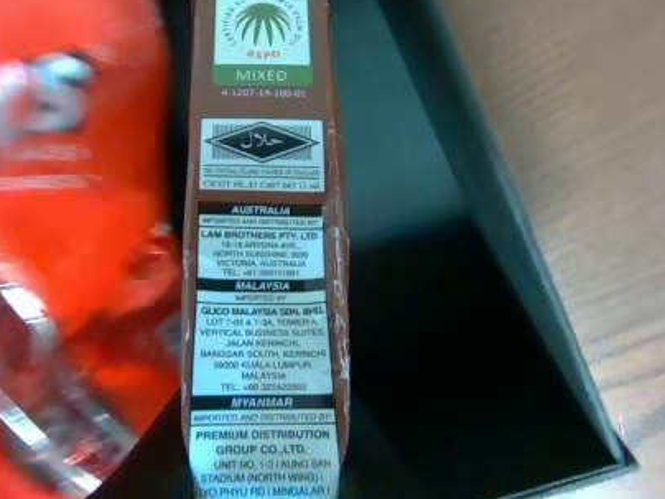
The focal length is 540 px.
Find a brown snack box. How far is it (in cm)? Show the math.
Location: (265, 234)
Opposite edges: (186, 207), (343, 207)
Span in pixels = 343 − 186 = 157 px
Physical span ≈ 2.3 cm
Distance = focal length × physical span / span in pixels = 540 × 2.3 / 157 = 7.9 cm
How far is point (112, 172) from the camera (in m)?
0.13
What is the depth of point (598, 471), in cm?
12.2
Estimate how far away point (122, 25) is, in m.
0.12
